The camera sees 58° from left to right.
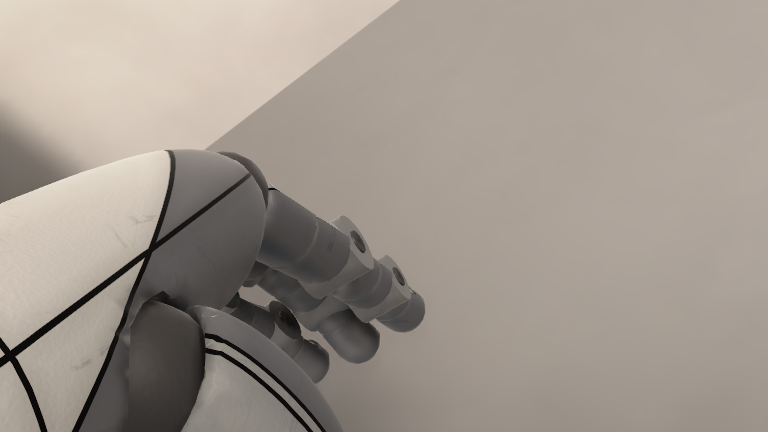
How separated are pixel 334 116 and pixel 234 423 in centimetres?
41.4

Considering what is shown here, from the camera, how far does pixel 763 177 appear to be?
26.9 centimetres

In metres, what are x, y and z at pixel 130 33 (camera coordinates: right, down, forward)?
(-0.311, -0.224, 0.849)

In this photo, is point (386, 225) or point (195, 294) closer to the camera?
point (195, 294)

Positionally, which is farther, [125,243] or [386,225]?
[386,225]

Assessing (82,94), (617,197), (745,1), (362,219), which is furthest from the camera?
(82,94)

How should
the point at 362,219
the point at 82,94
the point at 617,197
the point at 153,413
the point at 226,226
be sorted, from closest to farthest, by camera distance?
1. the point at 153,413
2. the point at 226,226
3. the point at 617,197
4. the point at 362,219
5. the point at 82,94

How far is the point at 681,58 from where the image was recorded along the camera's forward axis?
332 millimetres

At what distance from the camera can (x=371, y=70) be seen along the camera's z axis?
49.5 cm

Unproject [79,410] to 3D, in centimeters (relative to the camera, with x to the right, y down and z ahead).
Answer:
(-3.0, 1.9, 6.8)

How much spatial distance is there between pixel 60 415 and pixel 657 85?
1.050 ft

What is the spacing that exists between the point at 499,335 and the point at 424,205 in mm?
101

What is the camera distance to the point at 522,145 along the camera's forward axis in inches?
14.10

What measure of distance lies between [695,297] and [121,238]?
0.226m

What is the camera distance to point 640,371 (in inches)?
9.88

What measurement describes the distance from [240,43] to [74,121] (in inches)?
9.44

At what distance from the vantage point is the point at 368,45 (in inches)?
20.48

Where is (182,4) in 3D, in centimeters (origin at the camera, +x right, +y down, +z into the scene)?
(-24.6, -25.8, 84.3)

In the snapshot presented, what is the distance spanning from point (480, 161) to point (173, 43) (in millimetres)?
620

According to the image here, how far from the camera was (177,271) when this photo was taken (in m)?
0.094

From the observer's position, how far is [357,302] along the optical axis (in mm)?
196

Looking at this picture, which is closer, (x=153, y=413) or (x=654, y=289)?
(x=153, y=413)

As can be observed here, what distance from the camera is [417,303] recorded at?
21.7cm
